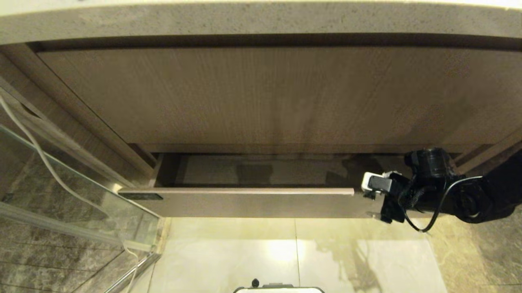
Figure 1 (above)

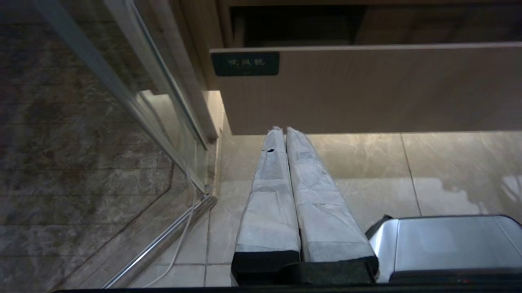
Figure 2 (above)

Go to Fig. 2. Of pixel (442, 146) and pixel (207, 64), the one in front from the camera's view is pixel (207, 64).
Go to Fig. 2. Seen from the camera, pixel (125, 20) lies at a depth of thirty-two centimetres.
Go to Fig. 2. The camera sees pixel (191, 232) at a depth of seventy-one centimetres.
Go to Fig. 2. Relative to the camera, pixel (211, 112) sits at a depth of sixty-eight centimetres.
